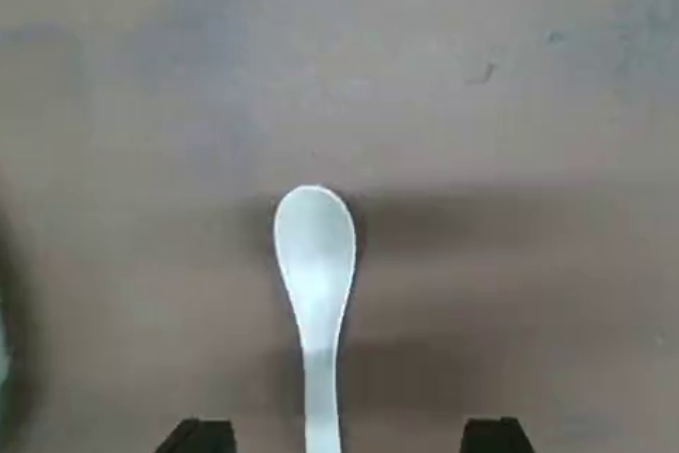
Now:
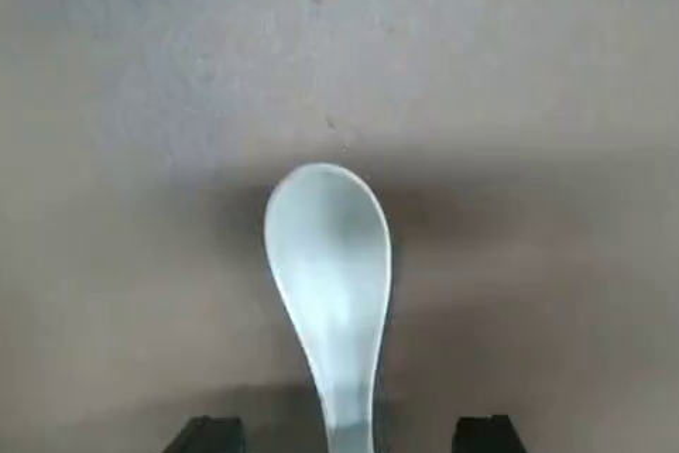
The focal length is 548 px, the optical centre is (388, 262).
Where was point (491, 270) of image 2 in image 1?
[423, 263]
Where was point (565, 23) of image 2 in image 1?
[479, 106]
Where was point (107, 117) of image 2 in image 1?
[178, 144]
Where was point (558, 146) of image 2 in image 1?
[471, 184]
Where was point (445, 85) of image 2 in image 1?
[398, 140]
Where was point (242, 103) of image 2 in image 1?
[266, 142]
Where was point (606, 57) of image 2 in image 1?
[505, 129]
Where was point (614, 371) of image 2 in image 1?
[504, 340]
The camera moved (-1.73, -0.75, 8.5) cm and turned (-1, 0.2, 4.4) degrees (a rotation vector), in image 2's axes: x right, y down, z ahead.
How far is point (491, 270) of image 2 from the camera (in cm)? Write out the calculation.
In image 1: (423, 263)
Lens distortion: small
Without the rotation = (423, 263) rotated by (1, -0.2, -4.4) degrees = (421, 251)
Shift in x = 421 − 491 = -70 px
Pixels from centre = 421 − 388 = 33 px
Depth = (focal length × move right − pixels from centre × move ahead) / shift = (548 × (-1.73) − 33 × 8.5) / (-70) = (-948.04 − 280.5) / (-70) = -1228.54 / (-70) = 17.6 cm
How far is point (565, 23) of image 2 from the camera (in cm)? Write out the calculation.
In image 1: (479, 106)
Lens distortion: small
Without the rotation = (479, 106) rotated by (1, -0.2, -4.4) degrees = (465, 89)
Shift in x = 465 − 565 = -100 px
Pixels from centre = 465 − 388 = 77 px
Depth = (focal length × move right − pixels from centre × move ahead) / shift = (548 × (-1.73) − 77 × 8.5) / (-100) = (-948.04 − 654.5) / (-100) = -1602.54 / (-100) = 16.0 cm
